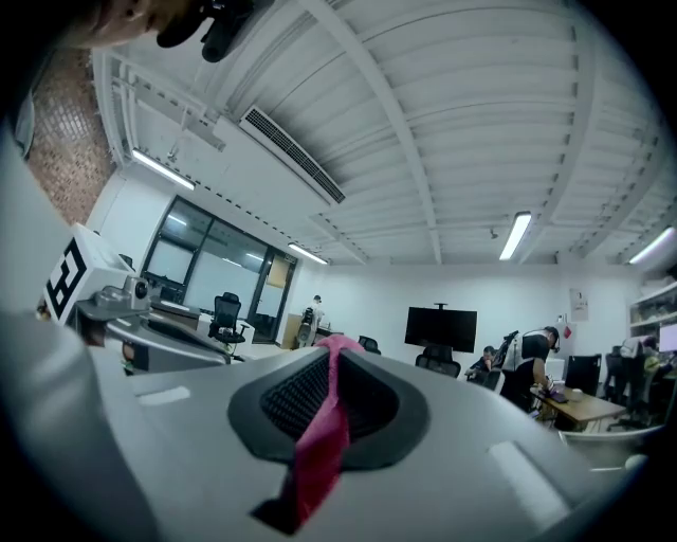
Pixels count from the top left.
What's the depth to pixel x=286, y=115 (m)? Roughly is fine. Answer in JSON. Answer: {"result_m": 1.39}
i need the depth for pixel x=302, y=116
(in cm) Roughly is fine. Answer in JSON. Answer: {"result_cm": 141}
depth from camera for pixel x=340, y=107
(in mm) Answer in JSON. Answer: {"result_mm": 1279}
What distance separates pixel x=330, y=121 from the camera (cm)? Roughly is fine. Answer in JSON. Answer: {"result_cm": 144}
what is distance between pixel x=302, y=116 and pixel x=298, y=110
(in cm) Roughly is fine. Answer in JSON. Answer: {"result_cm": 8}
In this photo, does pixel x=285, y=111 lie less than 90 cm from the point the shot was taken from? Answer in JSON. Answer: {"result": false}
